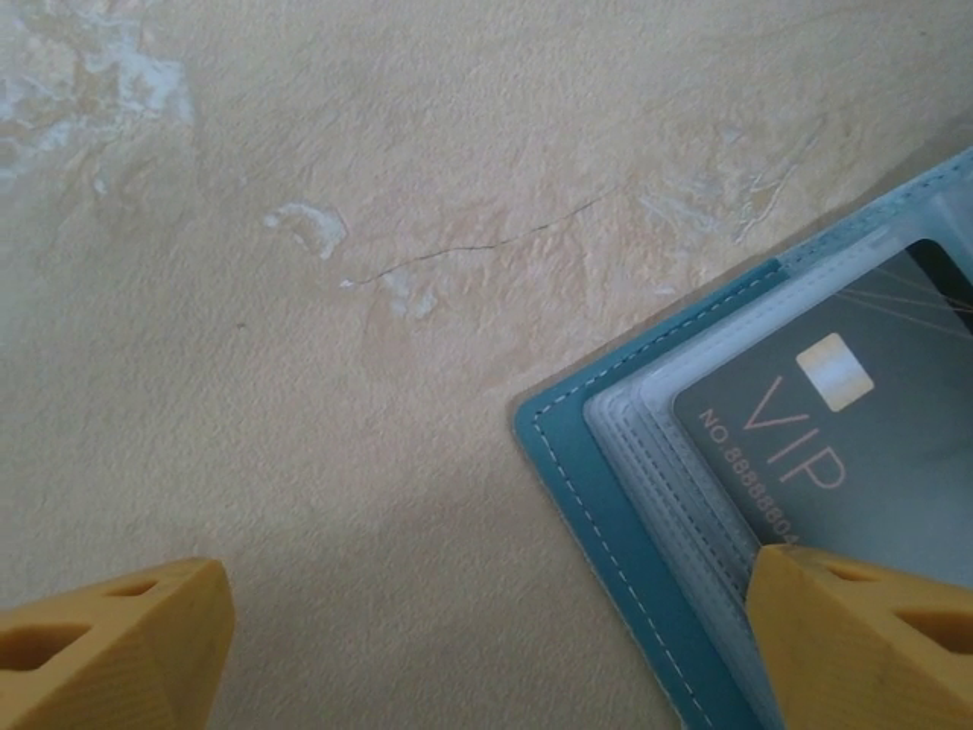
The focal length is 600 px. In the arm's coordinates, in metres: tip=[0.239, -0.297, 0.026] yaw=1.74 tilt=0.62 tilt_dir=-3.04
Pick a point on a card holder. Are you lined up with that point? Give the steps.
Card holder: at (671, 543)
Going straight down, the gripper lands at: (482, 565)
Gap right in the picture ≈ 0.031 m
Gap up in the picture ≈ 0.005 m
Picture right, in the arm's axes = (cos(yaw), sin(yaw)) = (cos(1.74), sin(1.74)) = (-0.168, 0.986)
Picture up, in the arm's axes = (-sin(yaw), cos(yaw)) = (-0.986, -0.168)
Move = gap right * picture right + gap up * picture up = 0.031 * (-0.168, 0.986) + 0.005 * (-0.986, -0.168) = (-0.010, 0.030) m
New position = tip + move = (0.239, -0.297) + (-0.010, 0.030) = (0.229, -0.267) m
Distance to move = sqrt((-0.010)^2 + 0.030^2) = 0.032 m
Lined up (within 0.02 m)? 0.032 >= 0.02, so no
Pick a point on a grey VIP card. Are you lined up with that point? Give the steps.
Grey VIP card: at (832, 429)
Going straight down, the gripper lands at: (482, 565)
Gap right in the picture ≈ 0.056 m
Gap up in the picture ≈ 0.023 m
Picture right, in the arm's axes = (cos(yaw), sin(yaw)) = (cos(1.74), sin(1.74)) = (-0.168, 0.986)
Picture up, in the arm's axes = (-sin(yaw), cos(yaw)) = (-0.986, -0.168)
Move = gap right * picture right + gap up * picture up = 0.056 * (-0.168, 0.986) + 0.023 * (-0.986, -0.168) = (-0.032, 0.051) m
New position = tip + move = (0.239, -0.297) + (-0.032, 0.051) = (0.207, -0.246) m
Distance to move = sqrt((-0.032)^2 + 0.051^2) = 0.060 m
Lined up (within 0.02 m)? 0.060 >= 0.02, so no
